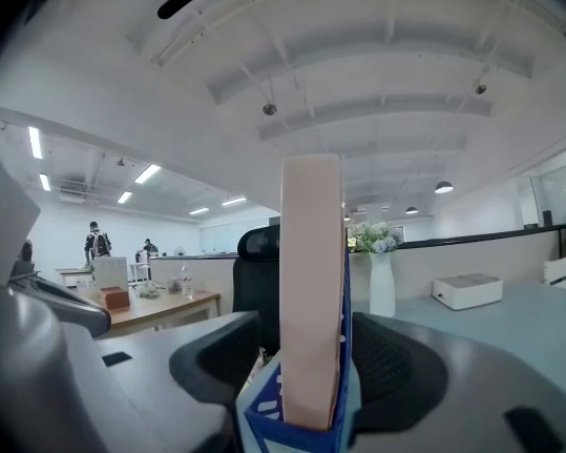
From where this photo was taken, how far away is the surface at (269,95) in m?
=> 1.94
From where this photo was taken, how far away is the surface at (279,145) in m?
=> 3.89
From where this photo was taken, how far away is the surface at (219,138) in m?
=> 2.72
From where this photo was taken, how far away is the surface at (337,95) in m?
=> 2.39
From where this photo was taken, how far away is the surface at (236,186) in m?
=> 3.28
From where this photo was taken, how far away is the surface at (160,287) in m?
=> 1.11
